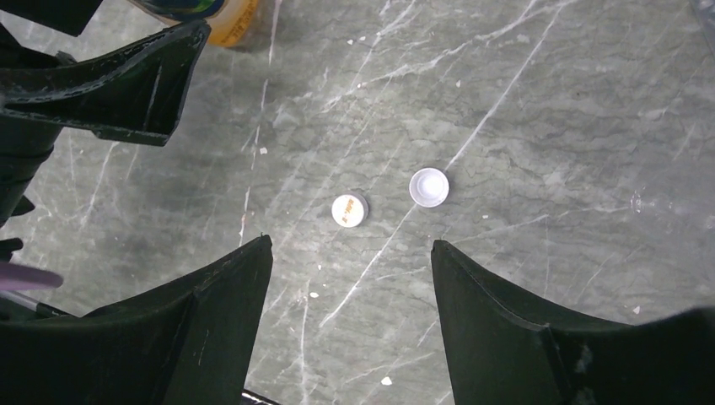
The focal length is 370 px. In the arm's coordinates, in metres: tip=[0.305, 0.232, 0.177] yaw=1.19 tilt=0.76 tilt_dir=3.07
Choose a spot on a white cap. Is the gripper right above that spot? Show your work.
White cap: at (348, 204)
Going straight down, the gripper lands at: (411, 195)
Offset right in the picture ≈ -0.053 m
Offset up in the picture ≈ -0.010 m
Picture right, in the arm's axes = (cos(yaw), sin(yaw)) = (cos(1.19), sin(1.19)) = (0.372, 0.928)
Picture up, in the arm's axes = (-sin(yaw), cos(yaw)) = (-0.928, 0.372)
Move = offset right · picture right + offset up · picture up = -0.053 · (0.372, 0.928) + (-0.010) · (-0.928, 0.372) = (-0.010, -0.053) m
Target = tip + move = (0.305, 0.232) + (-0.010, -0.053) = (0.295, 0.179) m
Distance to move = √((-0.010)² + (-0.053)²) = 0.054 m
Lined up (within 0.02 m)? 0.054 ≥ 0.02, so no
